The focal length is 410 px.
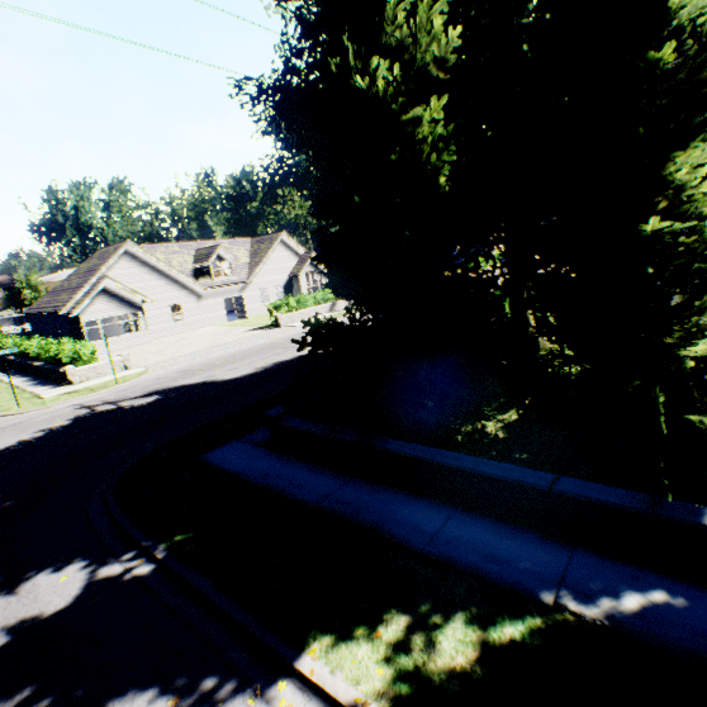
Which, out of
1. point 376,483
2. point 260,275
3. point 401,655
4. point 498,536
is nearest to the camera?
point 401,655

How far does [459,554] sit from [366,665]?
192 cm

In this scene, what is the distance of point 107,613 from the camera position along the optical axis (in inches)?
234

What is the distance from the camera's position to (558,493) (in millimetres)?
5715

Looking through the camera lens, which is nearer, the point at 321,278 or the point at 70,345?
the point at 70,345

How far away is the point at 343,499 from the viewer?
24.4 feet

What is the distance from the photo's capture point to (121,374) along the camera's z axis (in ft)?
69.9

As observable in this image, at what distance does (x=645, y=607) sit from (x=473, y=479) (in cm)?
259

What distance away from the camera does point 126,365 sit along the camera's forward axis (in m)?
22.2

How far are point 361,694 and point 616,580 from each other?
3242 mm

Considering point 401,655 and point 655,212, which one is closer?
point 401,655

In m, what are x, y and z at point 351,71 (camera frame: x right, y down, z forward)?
(-0.03, -4.77, 6.66)

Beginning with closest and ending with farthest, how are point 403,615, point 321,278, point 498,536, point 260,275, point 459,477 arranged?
point 403,615 → point 498,536 → point 459,477 → point 260,275 → point 321,278

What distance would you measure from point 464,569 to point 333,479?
3306 millimetres

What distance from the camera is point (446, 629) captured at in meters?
4.68

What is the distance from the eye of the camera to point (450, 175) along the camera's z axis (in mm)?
7288

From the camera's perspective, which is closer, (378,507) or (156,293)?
(378,507)

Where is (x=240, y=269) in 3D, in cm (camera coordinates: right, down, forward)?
(-1105, -831, 3983)

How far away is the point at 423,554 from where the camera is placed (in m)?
5.84

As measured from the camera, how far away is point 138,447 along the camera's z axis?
37.9 ft

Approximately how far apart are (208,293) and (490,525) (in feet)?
113

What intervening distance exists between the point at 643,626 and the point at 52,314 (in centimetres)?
3666

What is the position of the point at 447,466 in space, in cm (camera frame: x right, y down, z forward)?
(160, 190, 686)
